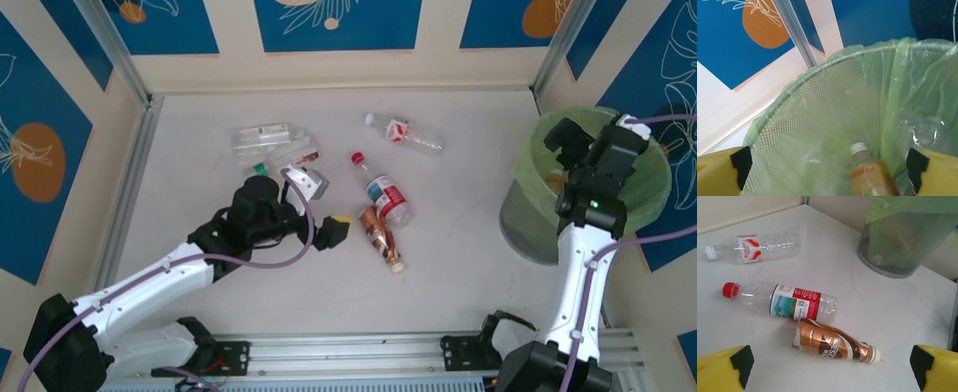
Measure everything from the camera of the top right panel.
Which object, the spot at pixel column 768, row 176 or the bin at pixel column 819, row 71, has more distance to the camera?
The farther one is the bin at pixel column 819, row 71.

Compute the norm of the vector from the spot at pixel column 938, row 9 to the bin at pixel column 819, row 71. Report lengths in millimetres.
Close to 128 mm.

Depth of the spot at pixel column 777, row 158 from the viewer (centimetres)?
17.4 cm, roughly.

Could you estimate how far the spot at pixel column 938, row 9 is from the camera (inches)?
Maybe 5.7 in.

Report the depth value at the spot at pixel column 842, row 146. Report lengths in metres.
Approximately 0.266 m.

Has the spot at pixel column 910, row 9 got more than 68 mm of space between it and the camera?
Yes.

